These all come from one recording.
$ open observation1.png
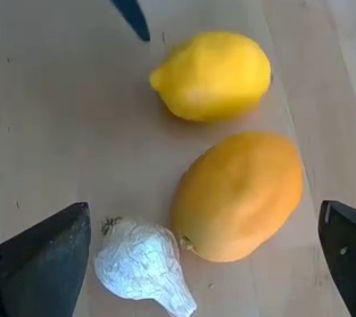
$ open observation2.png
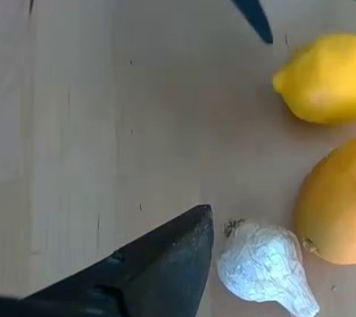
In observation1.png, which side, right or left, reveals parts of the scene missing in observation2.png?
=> right
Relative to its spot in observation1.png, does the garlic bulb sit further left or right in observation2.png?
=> right
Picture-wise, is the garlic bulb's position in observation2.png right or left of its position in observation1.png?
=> right
